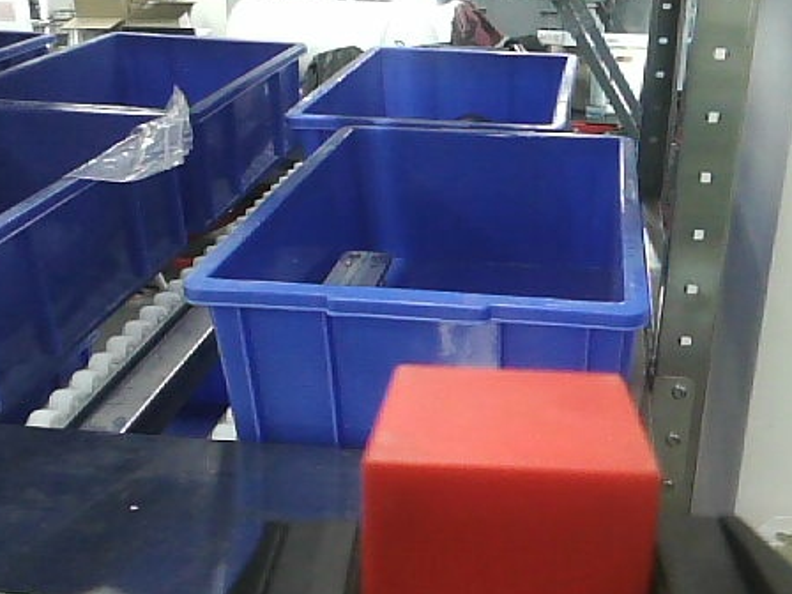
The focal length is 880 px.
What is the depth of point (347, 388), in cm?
67.6
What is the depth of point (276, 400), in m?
0.688
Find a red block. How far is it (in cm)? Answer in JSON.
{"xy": [513, 485], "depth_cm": 9.2}
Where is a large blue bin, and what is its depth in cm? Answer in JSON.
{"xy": [53, 248], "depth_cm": 82.0}
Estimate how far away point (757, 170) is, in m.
0.820
